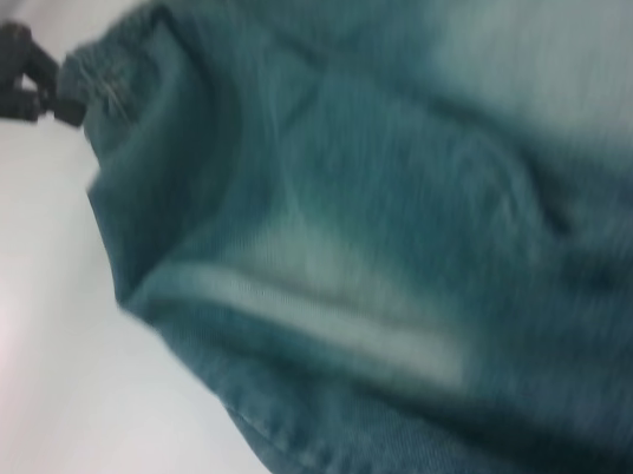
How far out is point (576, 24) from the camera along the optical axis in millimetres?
312

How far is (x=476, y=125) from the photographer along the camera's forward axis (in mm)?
278

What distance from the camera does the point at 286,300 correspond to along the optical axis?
0.964ft

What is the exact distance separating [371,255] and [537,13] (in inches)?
5.44

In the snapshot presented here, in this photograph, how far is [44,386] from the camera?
41.8 cm

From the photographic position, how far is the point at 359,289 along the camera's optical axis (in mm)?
296

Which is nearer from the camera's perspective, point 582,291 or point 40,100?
point 582,291

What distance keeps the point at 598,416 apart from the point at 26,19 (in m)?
0.722

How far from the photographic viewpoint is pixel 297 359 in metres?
0.302

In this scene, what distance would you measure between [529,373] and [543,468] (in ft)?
0.094

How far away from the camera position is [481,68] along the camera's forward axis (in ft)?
1.095

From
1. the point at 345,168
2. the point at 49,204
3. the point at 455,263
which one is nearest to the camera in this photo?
the point at 455,263

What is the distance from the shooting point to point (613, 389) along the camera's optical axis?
0.209 metres

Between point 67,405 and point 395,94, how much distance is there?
9.75 inches

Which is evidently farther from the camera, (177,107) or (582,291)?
(177,107)

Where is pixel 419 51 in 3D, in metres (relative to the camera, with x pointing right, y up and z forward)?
(0.052, 0.094, 0.363)

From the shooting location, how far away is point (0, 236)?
545 millimetres

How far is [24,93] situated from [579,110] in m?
0.365

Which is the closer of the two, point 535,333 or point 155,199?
point 535,333

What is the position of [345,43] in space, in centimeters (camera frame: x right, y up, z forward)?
(1.6, 10.8, 39.8)

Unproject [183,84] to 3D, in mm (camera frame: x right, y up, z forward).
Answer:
(-82, 94, 440)

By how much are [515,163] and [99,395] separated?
0.252 m

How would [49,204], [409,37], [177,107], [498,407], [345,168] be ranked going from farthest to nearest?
1. [49,204]
2. [177,107]
3. [409,37]
4. [345,168]
5. [498,407]
